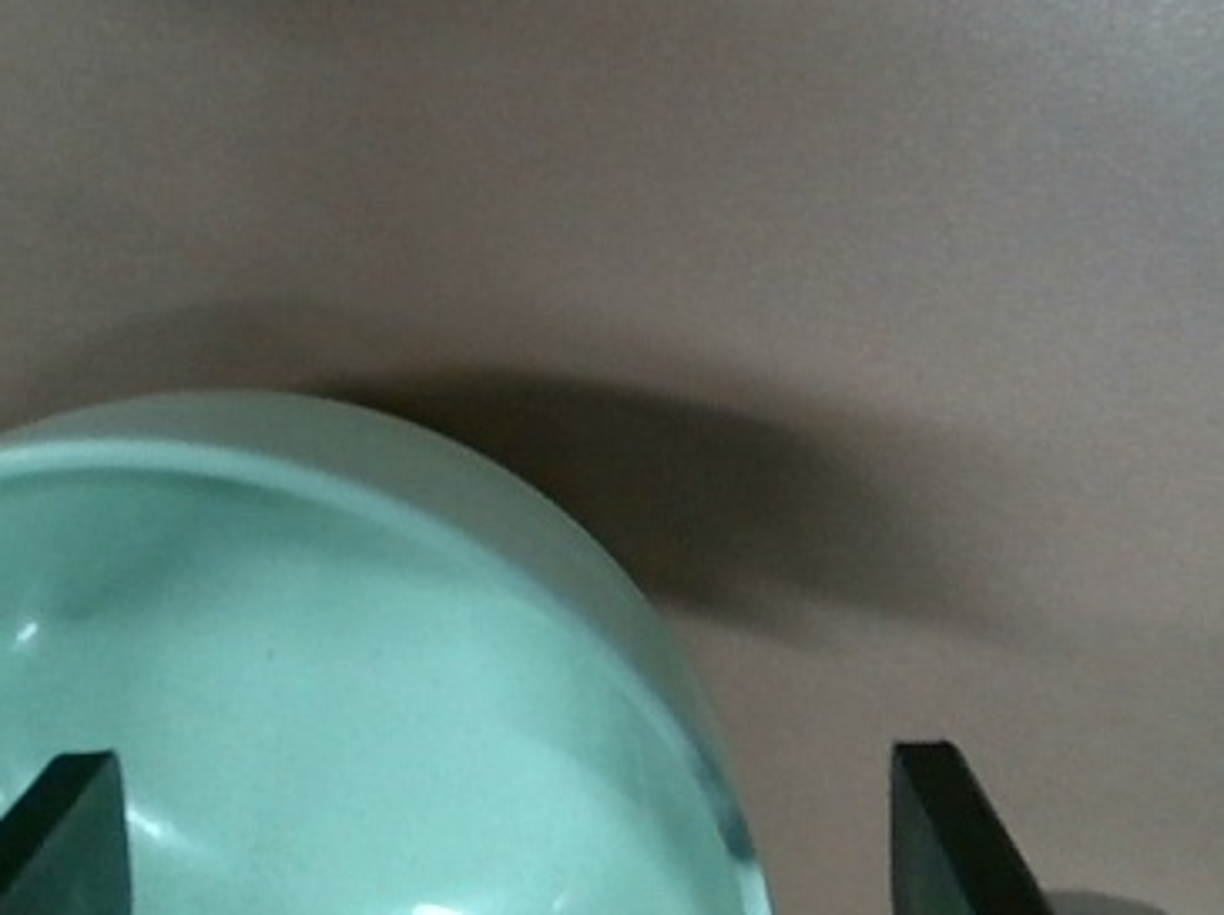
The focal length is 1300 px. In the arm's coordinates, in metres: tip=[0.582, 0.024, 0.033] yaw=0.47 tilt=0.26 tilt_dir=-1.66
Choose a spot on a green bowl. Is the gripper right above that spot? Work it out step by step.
Green bowl: at (437, 836)
Spot straight below the gripper: (544, 650)
Gap right in the picture ≈ -0.018 m
Gap up in the picture ≈ -0.035 m
Picture right, in the arm's axes = (cos(yaw), sin(yaw)) = (cos(0.47), sin(0.47)) = (0.892, 0.453)
Picture up, in the arm's axes = (-sin(yaw), cos(yaw)) = (-0.453, 0.892)
Move = gap right · picture right + gap up · picture up = -0.018 · (0.892, 0.453) + (-0.035) · (-0.453, 0.892) = (0.000, -0.039) m
Target = tip + move = (0.582, 0.024) + (0.000, -0.039) = (0.582, -0.015) m
Length of the move = √(0.000² + (-0.039)²) = 0.039 m
Lined up (within 0.02 m)? 0.039 ≥ 0.02, so no
